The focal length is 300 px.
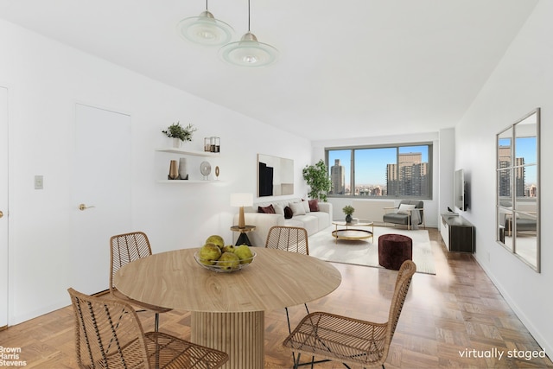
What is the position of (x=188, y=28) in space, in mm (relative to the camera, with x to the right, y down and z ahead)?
(-501, -888, 1720)

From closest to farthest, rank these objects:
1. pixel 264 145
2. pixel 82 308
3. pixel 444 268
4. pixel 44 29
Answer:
1. pixel 82 308
2. pixel 44 29
3. pixel 444 268
4. pixel 264 145

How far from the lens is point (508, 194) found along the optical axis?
120 inches

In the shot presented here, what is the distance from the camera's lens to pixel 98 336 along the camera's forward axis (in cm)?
112

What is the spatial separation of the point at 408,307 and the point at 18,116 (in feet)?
13.4

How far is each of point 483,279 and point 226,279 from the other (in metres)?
3.77

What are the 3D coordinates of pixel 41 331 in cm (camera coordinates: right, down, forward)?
(-199, 124, 254)

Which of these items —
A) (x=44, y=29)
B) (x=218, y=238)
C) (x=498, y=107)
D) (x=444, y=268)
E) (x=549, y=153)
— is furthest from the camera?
(x=444, y=268)

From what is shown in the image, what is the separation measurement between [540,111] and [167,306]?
2935 mm

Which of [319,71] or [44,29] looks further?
[319,71]

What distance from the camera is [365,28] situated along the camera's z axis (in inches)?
105

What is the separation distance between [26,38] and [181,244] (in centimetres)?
290

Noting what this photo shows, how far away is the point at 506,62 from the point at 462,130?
125 inches

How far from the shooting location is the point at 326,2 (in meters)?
2.30

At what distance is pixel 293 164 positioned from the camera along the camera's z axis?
827cm

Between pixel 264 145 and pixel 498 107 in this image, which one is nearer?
pixel 498 107

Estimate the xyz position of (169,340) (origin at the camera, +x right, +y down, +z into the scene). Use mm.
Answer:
(-535, 780, 1510)

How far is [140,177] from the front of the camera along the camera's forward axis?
12.4ft

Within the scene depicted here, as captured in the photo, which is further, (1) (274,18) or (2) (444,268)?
(2) (444,268)

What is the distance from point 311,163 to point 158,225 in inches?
255

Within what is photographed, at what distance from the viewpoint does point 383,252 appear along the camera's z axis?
440 centimetres

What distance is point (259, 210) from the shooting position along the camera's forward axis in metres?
5.82

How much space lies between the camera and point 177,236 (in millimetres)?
4320
